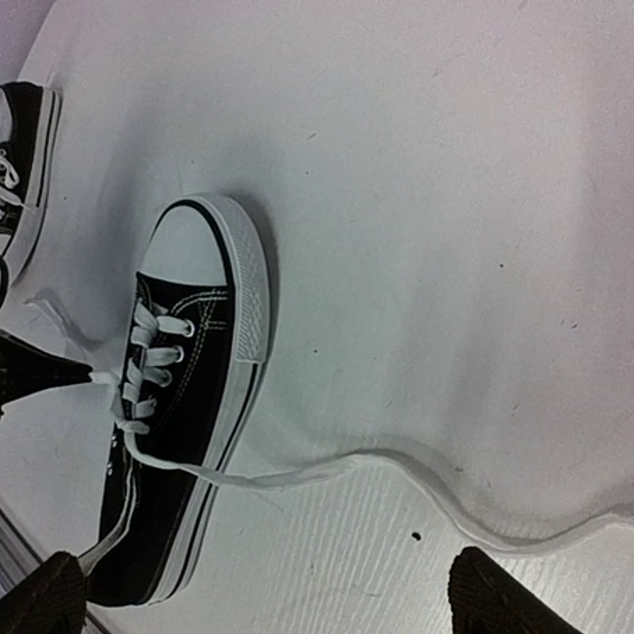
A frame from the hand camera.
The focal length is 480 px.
> how far sideways is the shoe near (198, 338) from the tool tip
Report lengths in millimetres.
37 millimeters to the left
> How much more must the gripper move forward for its fingers to be level with the shoe near (198, 338) (millimetres)?
Roughly 159 millimeters
